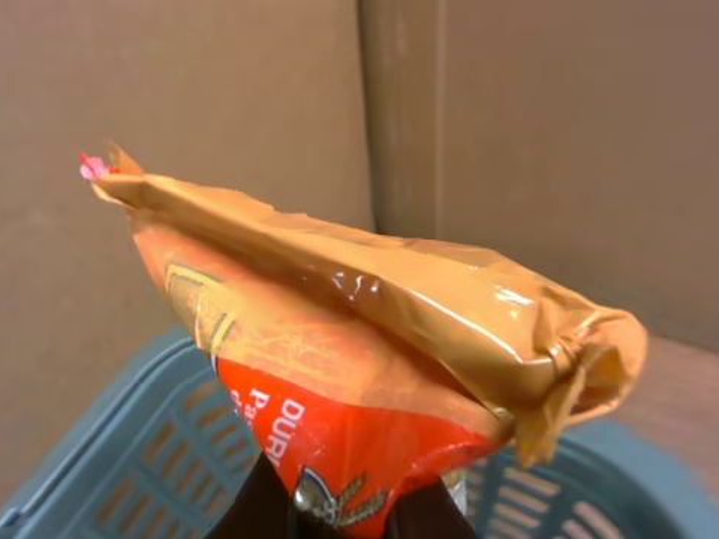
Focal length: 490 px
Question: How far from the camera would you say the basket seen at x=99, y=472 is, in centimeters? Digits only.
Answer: 25.5

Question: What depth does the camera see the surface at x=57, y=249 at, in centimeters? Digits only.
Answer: 31.3

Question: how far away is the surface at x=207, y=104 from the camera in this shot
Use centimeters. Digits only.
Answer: 39.1

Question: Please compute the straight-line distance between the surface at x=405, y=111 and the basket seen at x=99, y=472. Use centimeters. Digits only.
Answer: 47.8

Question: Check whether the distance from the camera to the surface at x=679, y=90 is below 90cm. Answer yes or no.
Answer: yes

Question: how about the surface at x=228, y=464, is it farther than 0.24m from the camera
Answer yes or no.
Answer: yes

